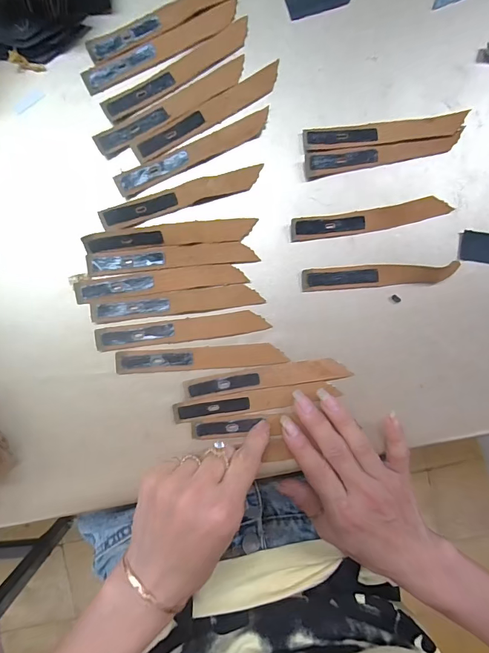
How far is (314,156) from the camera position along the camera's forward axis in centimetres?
28.7

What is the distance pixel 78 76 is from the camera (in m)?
0.283

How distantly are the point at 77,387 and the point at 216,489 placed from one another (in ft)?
0.446

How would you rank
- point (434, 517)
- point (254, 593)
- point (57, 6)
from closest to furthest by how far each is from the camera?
point (57, 6), point (254, 593), point (434, 517)

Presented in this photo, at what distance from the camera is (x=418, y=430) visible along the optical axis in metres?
0.296

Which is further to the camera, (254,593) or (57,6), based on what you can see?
(254,593)

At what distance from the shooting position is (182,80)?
11.19 inches

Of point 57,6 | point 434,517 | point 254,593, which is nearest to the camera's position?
point 57,6

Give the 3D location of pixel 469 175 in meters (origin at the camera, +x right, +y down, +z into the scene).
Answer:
(0.175, -0.117, 0.296)

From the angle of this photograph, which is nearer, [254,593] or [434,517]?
[254,593]

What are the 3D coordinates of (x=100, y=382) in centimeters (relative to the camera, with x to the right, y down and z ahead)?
(-10.9, 4.2, 28.9)

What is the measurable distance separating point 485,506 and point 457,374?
0.918 meters

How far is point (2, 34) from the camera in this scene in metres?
0.265

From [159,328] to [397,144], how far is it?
0.747 feet

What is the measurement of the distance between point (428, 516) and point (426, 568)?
2.993 feet

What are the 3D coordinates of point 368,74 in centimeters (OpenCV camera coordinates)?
(9.5, -19.4, 29.4)

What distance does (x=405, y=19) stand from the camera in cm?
29.4

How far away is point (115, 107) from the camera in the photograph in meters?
0.281

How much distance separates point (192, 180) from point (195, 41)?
0.102m

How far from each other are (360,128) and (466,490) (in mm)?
1048

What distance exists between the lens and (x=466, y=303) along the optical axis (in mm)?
298

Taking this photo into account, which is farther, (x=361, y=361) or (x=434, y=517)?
(x=434, y=517)

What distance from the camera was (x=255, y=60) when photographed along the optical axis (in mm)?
288
